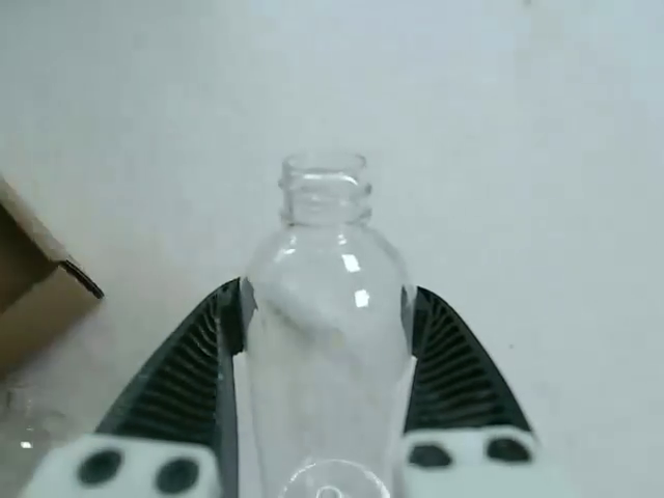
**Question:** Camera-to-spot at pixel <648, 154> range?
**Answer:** 0.331 m.

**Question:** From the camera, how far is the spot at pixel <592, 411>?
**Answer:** 0.249 m.

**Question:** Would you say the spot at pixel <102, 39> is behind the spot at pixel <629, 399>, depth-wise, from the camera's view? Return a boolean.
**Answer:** True

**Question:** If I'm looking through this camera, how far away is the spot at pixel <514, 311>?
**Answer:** 0.266 m.

